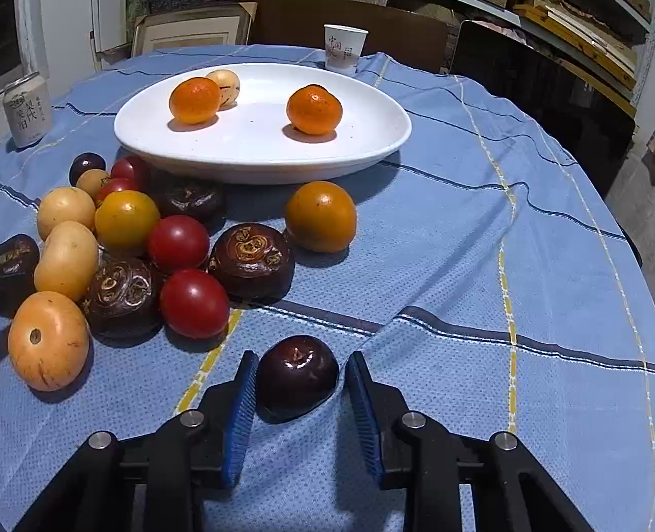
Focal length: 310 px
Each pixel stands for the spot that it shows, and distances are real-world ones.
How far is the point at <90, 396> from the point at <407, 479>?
129 mm

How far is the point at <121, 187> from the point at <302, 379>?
155 mm

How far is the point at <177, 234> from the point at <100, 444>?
104 mm

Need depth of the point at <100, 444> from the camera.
54 mm

